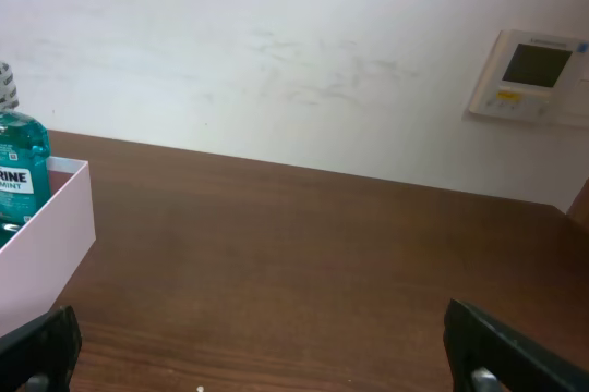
If someone wrongly assumed the wall thermostat and the mouthwash bottle at (1, 136) were equally far from the camera, would they underestimate or overestimate how big the mouthwash bottle at (1, 136) is compared with the wall thermostat?
overestimate
Cropping in from just one edge, from which edge, top or bottom, would the mouthwash bottle at (1, 136) survive longer than the wall thermostat?
top
If depth keying removed only the more distant of the wall thermostat and the mouthwash bottle at (1, 136), would the mouthwash bottle at (1, 136) stay in the picture?
yes
If someone pokes the right side of the mouthwash bottle at (1, 136) from the camera's perspective, does it slide farther or closer with respect to the wall thermostat?
farther
A person stands across from the camera looking straight at it. To that person, is the mouthwash bottle at (1, 136) on the right or left side of the wall thermostat?
right
Once the picture is rotated 180 degrees, which would have the smaller top-origin y pixel value, the wall thermostat or the mouthwash bottle at (1, 136)?
the mouthwash bottle
